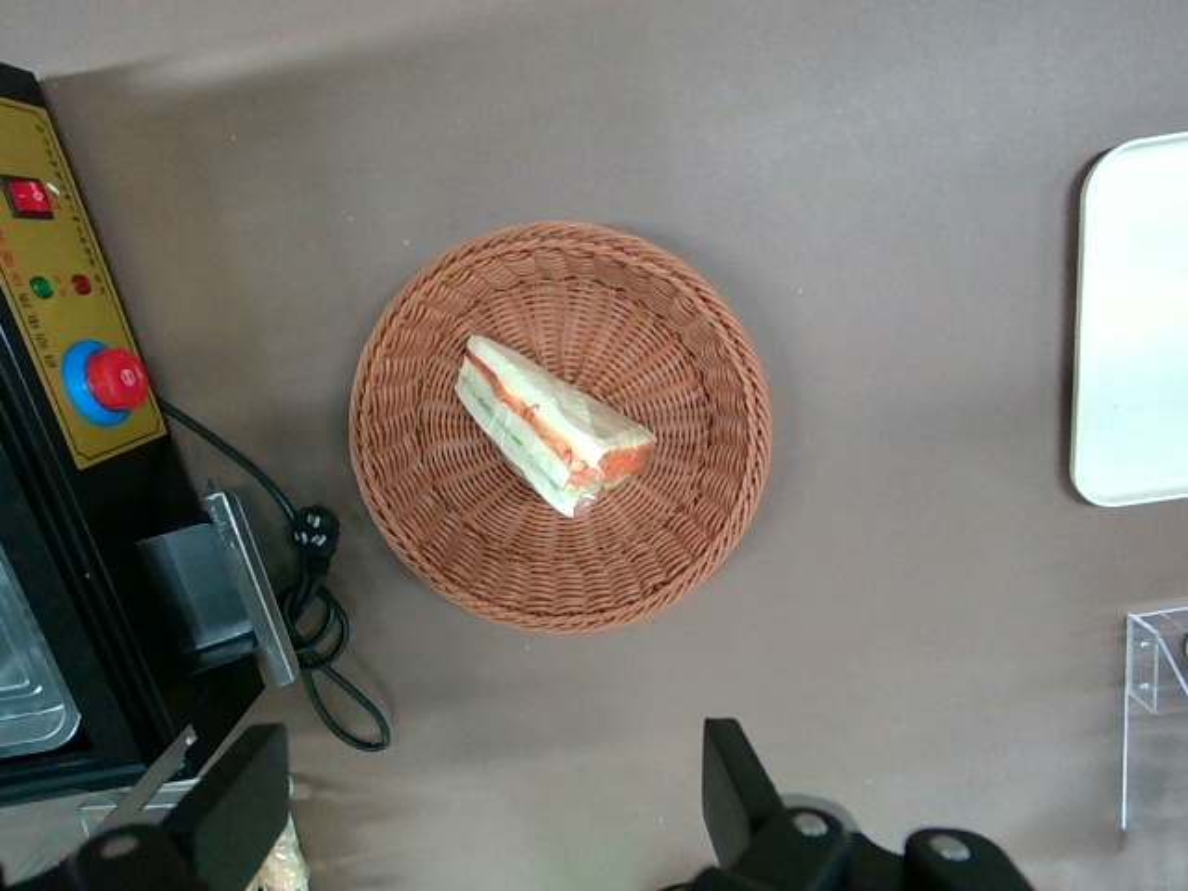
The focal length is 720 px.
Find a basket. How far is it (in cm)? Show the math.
Location: (583, 297)
Edge pixels: (351, 426), (769, 426)
Apparent size = 769 - 351 = 418 px
Actual size ≈ 28.8 cm
Depth = focal length * actual size / apparent size = 720 * 28.8 / 418 = 49.6 cm
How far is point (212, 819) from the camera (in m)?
0.11
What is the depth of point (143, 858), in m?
0.09
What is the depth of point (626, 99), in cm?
49.1
